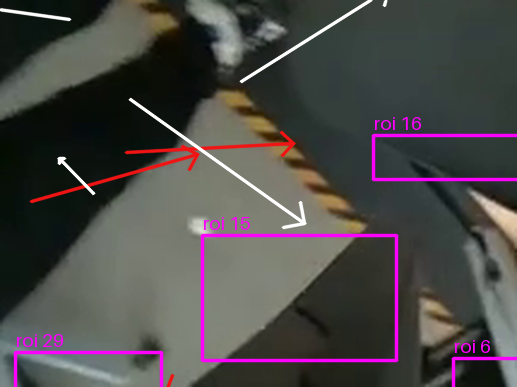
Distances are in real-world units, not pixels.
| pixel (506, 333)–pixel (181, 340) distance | 145 cm. |
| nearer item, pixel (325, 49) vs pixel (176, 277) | Pixel (325, 49). |
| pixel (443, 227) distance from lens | 35 cm. |
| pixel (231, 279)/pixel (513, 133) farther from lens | Pixel (231, 279). |
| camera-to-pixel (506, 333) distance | 32 cm. |
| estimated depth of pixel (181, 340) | 173 cm. |
